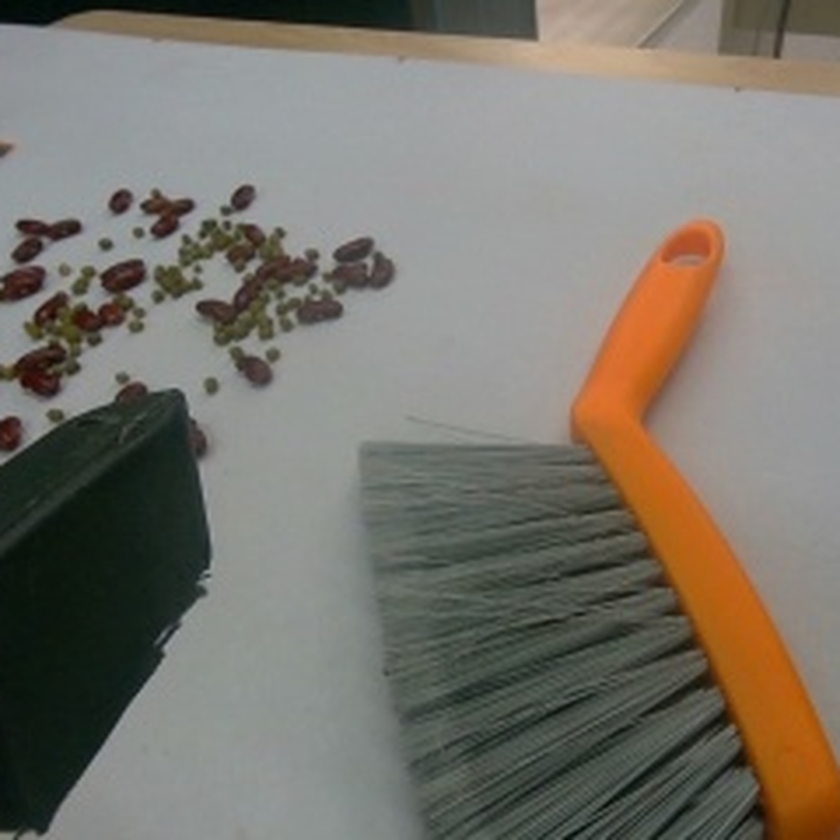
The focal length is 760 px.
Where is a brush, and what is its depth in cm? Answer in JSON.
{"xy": [603, 708], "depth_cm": 15.5}
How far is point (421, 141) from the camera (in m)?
0.374
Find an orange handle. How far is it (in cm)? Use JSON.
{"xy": [789, 757], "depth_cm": 14.0}
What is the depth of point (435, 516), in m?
0.193
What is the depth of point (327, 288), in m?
0.288
